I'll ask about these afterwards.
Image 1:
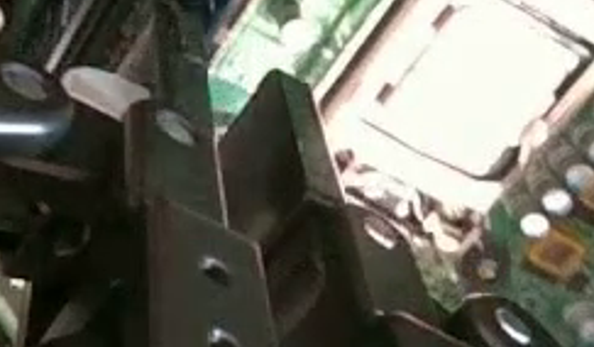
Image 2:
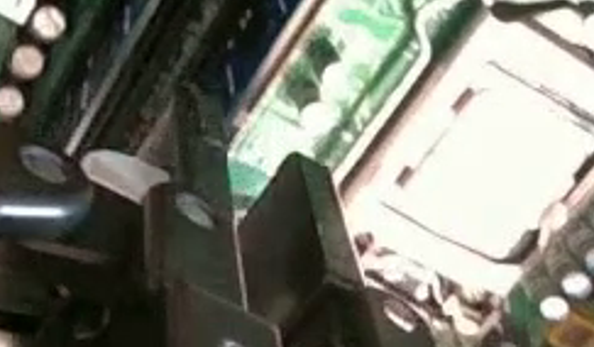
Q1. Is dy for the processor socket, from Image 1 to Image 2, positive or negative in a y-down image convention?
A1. Positive

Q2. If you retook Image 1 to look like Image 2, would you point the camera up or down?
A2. Up

